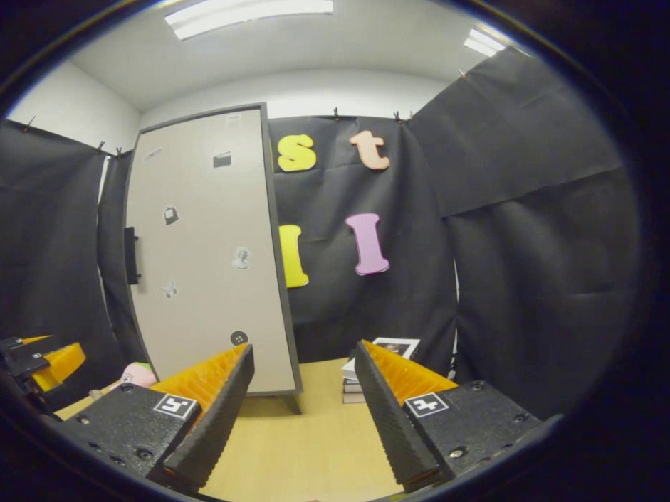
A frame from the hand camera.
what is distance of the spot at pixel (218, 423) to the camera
0.059m.
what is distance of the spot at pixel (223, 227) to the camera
0.382m.
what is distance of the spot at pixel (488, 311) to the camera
0.733m.
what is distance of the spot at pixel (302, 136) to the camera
0.927m.
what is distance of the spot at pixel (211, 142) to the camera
0.394m.
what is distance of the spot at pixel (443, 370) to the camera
0.891m.
